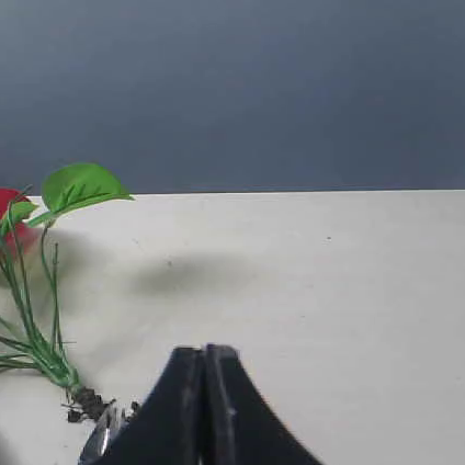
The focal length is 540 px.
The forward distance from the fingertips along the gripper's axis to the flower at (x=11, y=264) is 35.0 centimetres.
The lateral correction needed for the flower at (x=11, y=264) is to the left.
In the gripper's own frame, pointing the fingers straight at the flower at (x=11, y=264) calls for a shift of 17.1 centimetres left and 11.9 centimetres down.
